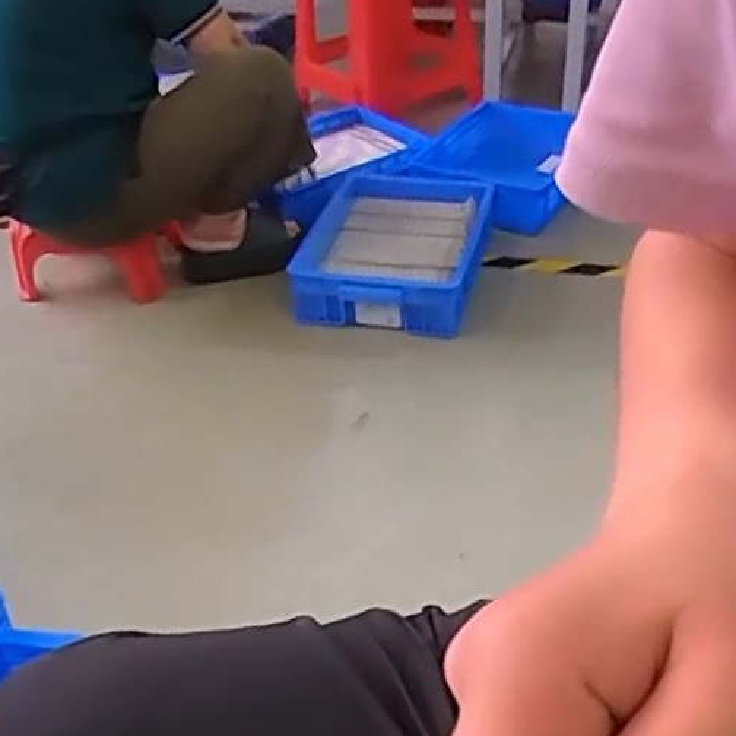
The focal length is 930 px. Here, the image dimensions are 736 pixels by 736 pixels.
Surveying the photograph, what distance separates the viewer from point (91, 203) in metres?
1.443

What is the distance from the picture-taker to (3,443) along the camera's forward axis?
1479mm

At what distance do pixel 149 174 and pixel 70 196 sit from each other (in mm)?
123

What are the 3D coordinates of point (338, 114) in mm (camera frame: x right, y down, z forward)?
(-64, -548, 2019)

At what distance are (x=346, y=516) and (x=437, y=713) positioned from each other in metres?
1.132

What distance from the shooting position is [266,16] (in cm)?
241.2

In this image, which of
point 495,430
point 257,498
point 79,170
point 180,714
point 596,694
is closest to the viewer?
point 596,694

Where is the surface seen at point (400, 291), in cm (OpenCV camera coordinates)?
(5.5, -12.6, 153.0)

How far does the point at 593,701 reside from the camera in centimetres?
17.4

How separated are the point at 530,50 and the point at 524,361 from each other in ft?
3.583

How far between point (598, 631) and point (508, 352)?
4.942 ft

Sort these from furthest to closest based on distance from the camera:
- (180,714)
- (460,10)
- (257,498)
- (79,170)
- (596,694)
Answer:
(460,10) → (257,498) → (79,170) → (180,714) → (596,694)

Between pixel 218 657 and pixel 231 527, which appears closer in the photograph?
pixel 218 657

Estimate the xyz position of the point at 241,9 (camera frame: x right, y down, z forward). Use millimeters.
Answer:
(-316, -900, 2358)

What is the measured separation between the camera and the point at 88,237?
58.90 inches

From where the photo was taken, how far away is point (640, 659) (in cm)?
17.6

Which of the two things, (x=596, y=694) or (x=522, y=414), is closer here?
(x=596, y=694)

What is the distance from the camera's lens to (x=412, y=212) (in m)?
1.752

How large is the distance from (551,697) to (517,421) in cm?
157.3

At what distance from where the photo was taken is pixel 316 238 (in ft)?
5.521

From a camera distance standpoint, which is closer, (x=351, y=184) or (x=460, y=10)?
(x=351, y=184)

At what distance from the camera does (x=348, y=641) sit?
476 millimetres

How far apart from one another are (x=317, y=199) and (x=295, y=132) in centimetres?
19.4
